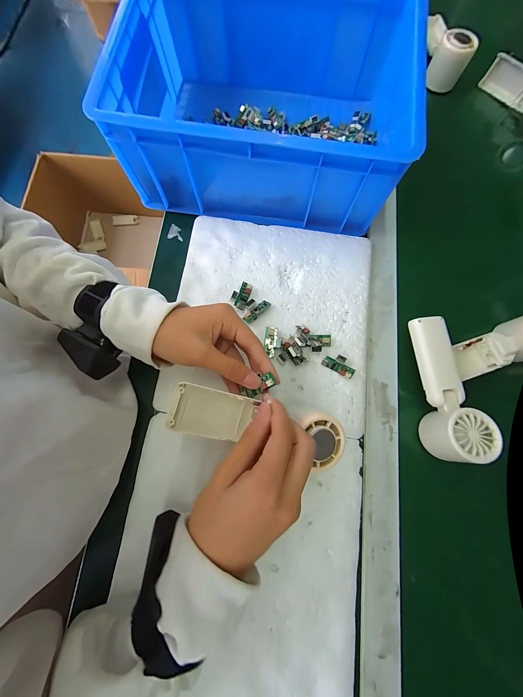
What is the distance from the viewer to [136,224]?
1.115 m

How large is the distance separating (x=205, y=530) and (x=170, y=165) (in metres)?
0.375

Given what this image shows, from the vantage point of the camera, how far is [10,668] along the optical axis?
16.5 cm

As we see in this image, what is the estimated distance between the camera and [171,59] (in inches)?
14.63

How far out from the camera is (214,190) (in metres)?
0.329

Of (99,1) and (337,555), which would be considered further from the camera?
(99,1)

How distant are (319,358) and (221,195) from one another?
24.9cm

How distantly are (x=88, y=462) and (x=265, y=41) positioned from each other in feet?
1.875

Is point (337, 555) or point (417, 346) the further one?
point (417, 346)

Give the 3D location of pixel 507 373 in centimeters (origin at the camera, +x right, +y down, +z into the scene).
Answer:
(35.6, 3.5, 36.8)

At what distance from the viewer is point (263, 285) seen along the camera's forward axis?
338 mm

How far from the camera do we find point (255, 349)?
0.839ft

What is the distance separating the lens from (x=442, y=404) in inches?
11.50

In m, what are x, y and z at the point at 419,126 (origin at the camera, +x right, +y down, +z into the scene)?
(0.152, -0.214, 0.245)

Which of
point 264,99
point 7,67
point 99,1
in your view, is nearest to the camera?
point 264,99

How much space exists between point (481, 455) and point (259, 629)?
282 millimetres

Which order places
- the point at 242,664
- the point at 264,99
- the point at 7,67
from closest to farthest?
1. the point at 242,664
2. the point at 264,99
3. the point at 7,67

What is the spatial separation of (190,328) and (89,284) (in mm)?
116

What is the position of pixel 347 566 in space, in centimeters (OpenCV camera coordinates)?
(9.0, 22.9, 26.8)

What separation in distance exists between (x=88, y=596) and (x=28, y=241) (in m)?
0.362

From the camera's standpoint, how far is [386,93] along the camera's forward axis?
0.388 meters

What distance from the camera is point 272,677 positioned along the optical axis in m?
0.245

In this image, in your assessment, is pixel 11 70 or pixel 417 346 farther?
pixel 11 70
